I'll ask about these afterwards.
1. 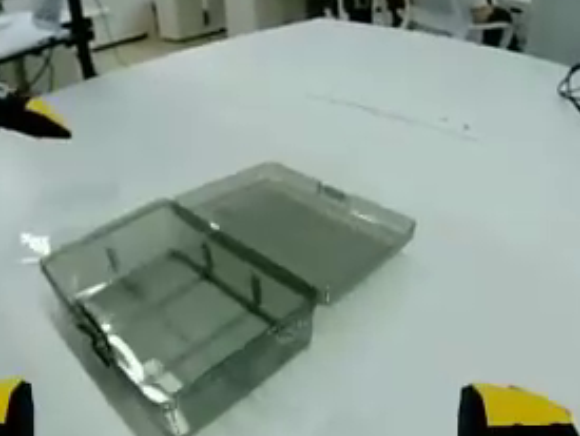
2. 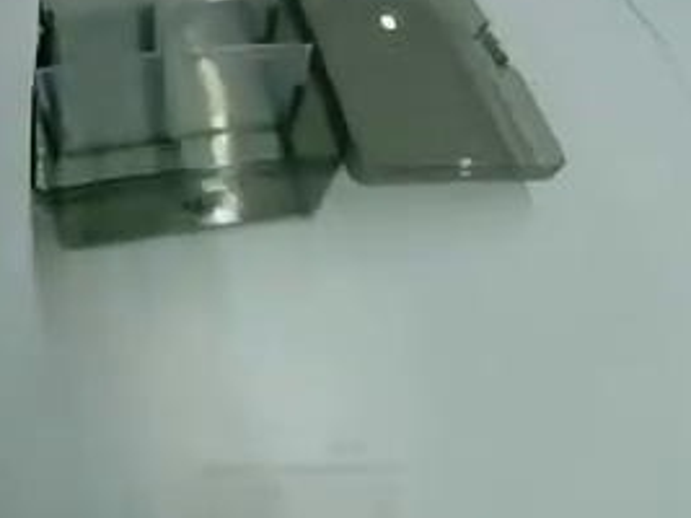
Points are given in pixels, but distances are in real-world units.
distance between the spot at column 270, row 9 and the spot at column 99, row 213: 5.4 in.
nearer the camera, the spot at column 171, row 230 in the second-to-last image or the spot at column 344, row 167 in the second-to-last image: The spot at column 171, row 230 in the second-to-last image.
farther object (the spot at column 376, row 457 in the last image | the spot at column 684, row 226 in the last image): The spot at column 684, row 226 in the last image.
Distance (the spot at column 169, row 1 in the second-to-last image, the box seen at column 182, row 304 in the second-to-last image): 190.9 in.
